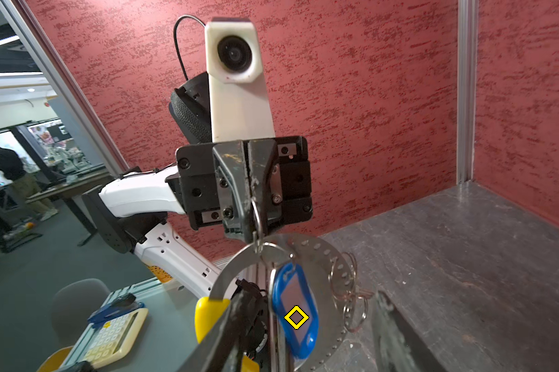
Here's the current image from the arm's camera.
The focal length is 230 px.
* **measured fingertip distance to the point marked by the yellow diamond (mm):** 7
